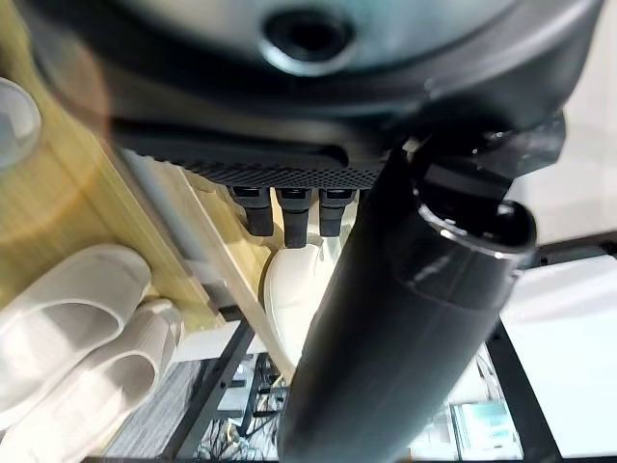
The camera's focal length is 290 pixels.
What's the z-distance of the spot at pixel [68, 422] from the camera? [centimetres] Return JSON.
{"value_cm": 31.6}
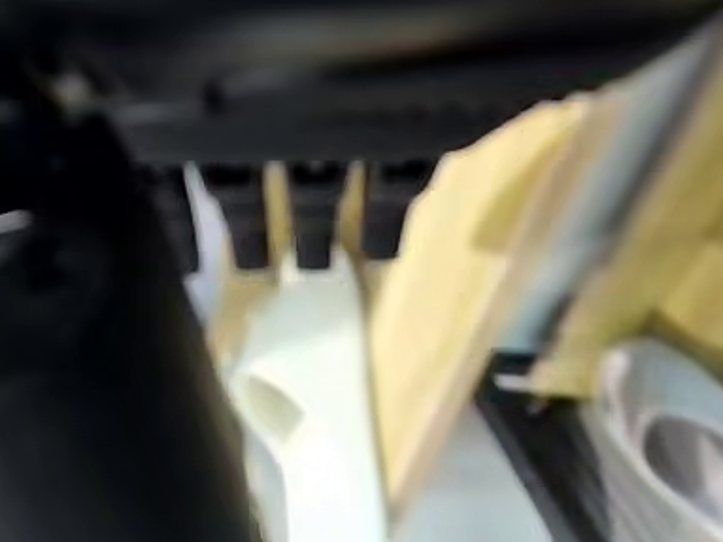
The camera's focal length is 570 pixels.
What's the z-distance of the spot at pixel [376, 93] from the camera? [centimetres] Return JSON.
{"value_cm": 6.1}
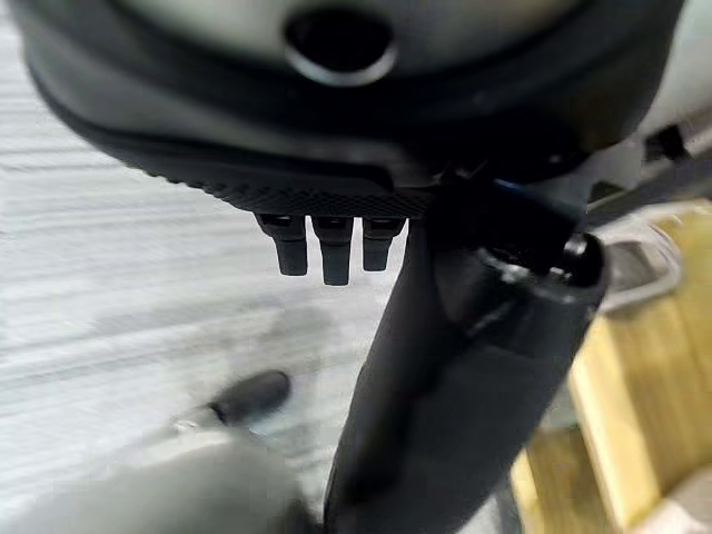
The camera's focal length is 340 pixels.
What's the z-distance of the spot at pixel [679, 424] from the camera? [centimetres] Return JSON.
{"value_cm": 38.3}
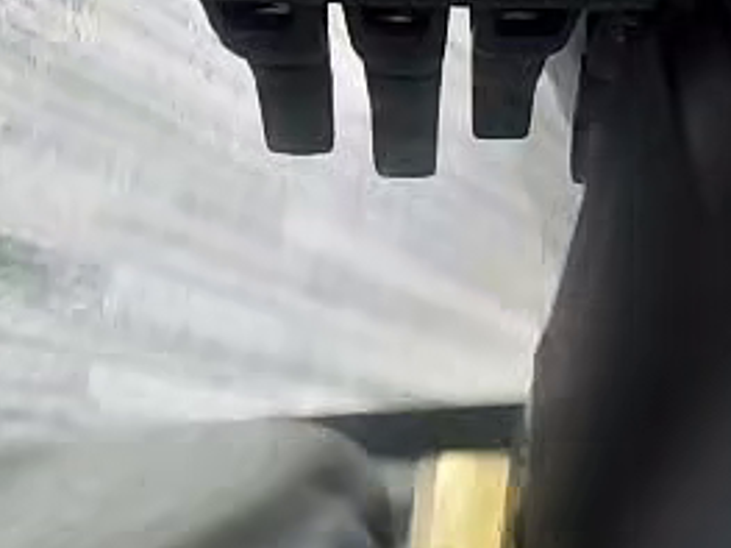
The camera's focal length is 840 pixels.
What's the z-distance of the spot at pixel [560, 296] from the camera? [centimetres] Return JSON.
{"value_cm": 8.4}
